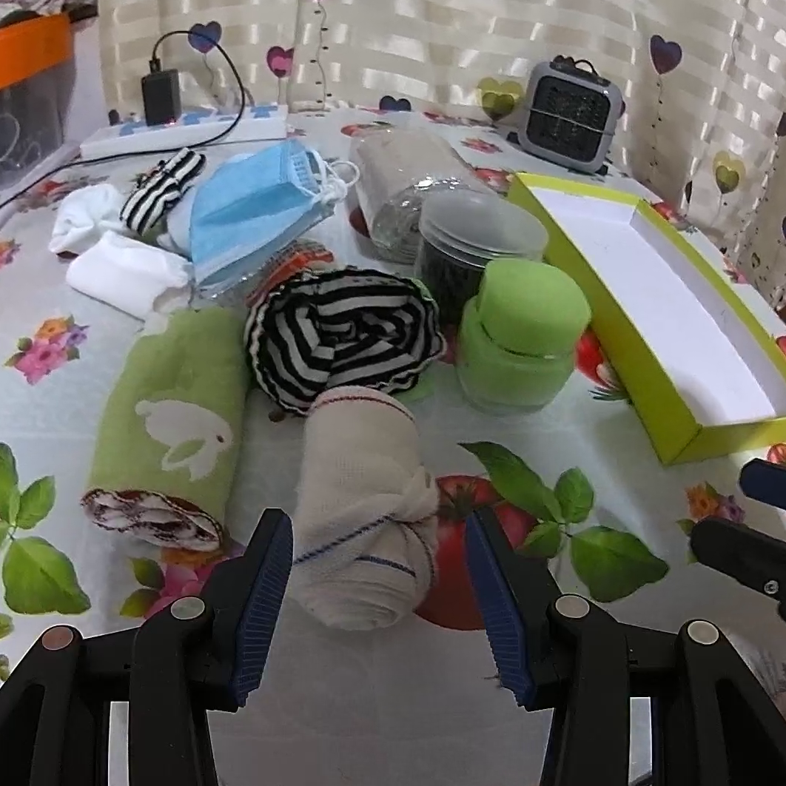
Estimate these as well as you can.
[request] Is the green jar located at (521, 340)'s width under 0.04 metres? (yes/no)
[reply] No.
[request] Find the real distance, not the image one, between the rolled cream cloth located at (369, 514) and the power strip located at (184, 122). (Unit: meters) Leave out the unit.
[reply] 0.513
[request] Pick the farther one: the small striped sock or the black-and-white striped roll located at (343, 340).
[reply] small striped sock
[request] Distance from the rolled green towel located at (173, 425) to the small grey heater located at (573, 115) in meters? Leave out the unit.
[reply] 0.549
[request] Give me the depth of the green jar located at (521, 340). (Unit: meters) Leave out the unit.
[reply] 0.180
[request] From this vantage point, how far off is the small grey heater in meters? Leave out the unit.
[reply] 0.434
